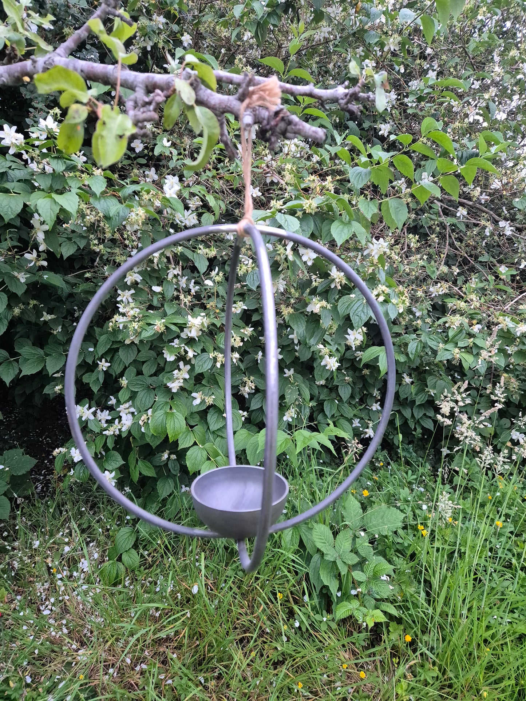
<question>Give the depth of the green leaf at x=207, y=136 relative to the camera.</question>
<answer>Approximately 458 millimeters.</answer>
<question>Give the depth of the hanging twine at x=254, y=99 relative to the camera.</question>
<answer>Approximately 497 millimeters.</answer>
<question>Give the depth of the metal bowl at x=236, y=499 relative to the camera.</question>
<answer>Approximately 673 millimeters.</answer>
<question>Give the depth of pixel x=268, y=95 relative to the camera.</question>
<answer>Approximately 488 millimeters.</answer>
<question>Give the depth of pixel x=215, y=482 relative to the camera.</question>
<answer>Approximately 692 millimeters.</answer>
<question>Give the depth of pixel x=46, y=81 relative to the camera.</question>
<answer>Approximately 426 millimeters.</answer>
